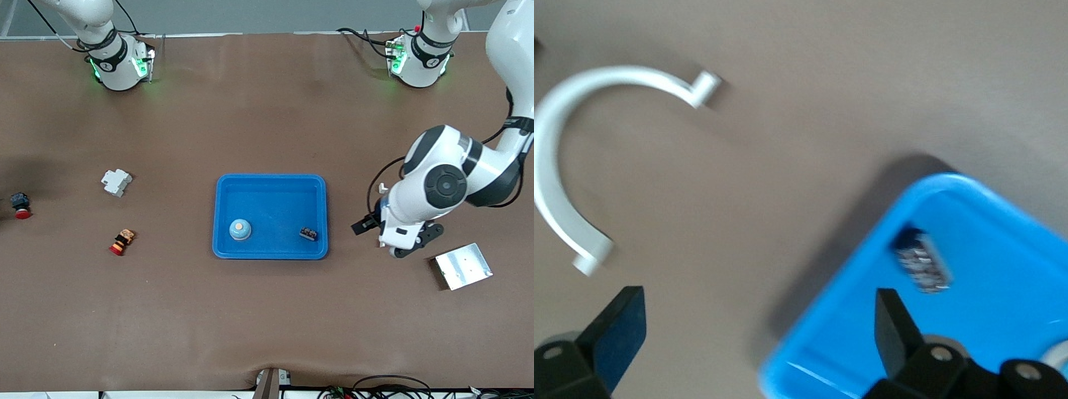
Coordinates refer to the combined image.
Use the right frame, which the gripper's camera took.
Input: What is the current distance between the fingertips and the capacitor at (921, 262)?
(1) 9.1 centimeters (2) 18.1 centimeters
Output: 2
